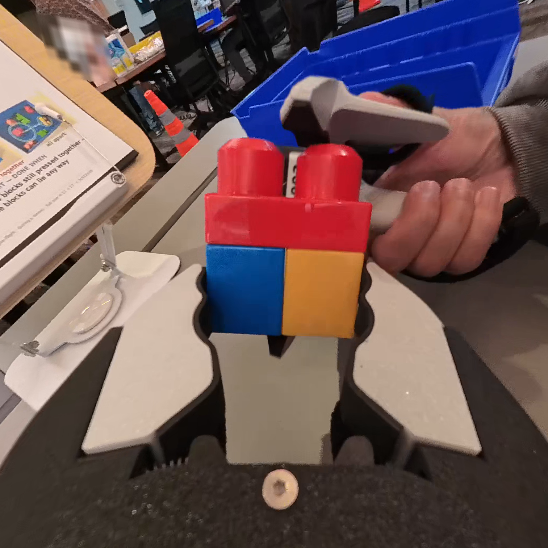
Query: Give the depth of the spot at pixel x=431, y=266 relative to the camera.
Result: Approximately 16.1cm.
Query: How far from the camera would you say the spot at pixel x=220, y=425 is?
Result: Approximately 7.6cm.
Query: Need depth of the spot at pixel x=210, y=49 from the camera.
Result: Approximately 303.3cm.
